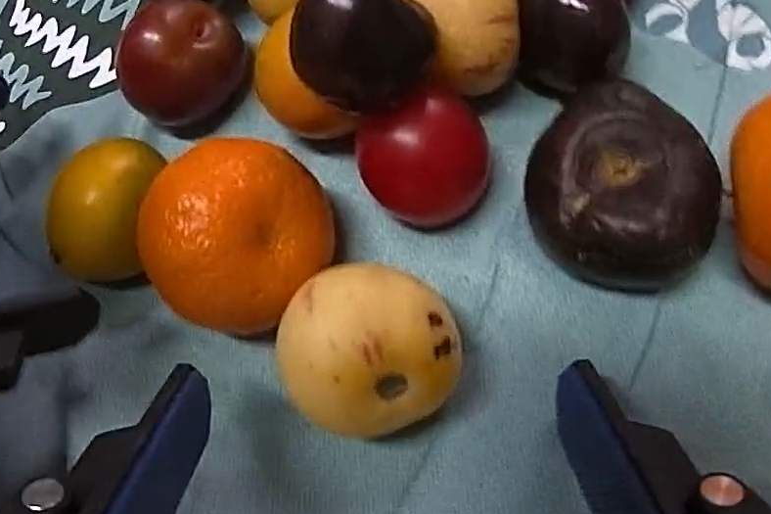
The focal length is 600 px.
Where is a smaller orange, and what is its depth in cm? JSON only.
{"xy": [237, 219], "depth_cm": 12.4}
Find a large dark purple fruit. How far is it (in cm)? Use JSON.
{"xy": [623, 189], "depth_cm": 12.0}
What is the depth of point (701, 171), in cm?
11.6
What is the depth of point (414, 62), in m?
0.121
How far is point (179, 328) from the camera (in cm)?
15.5
